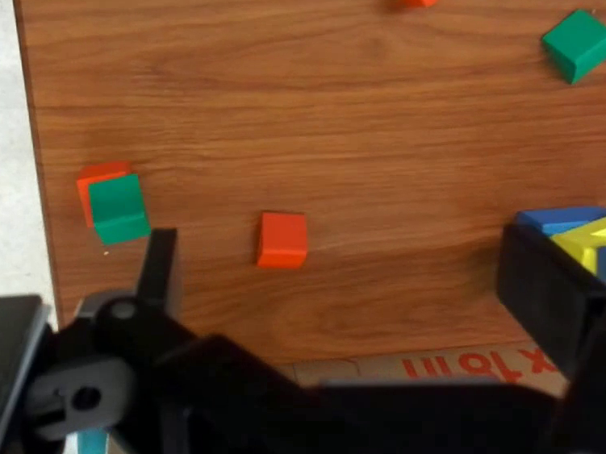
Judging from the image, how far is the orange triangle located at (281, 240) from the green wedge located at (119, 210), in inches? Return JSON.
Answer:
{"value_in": 4.3}
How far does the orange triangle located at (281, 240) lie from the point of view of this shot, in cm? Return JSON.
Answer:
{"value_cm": 38.4}
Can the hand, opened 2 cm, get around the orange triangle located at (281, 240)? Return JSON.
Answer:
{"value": false}
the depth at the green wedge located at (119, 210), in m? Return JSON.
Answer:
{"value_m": 0.339}
